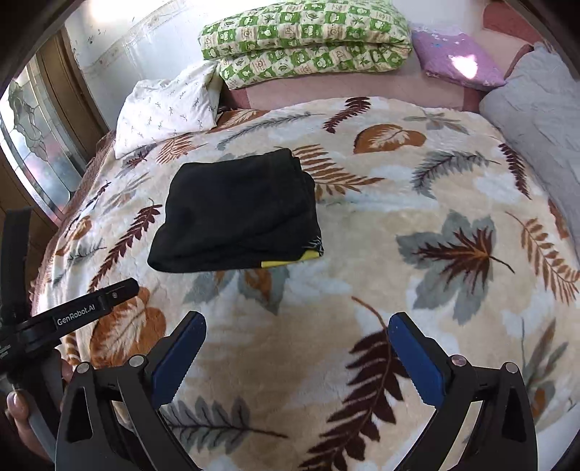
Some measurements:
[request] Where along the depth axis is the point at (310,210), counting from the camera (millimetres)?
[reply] about 202 mm
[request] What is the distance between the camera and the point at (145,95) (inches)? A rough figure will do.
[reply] about 18 in
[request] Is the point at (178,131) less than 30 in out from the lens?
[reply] yes
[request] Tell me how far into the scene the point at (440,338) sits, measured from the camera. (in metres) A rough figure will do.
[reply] about 0.15 m
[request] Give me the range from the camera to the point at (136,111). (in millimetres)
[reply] about 448 mm
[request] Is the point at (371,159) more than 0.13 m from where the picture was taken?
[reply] yes
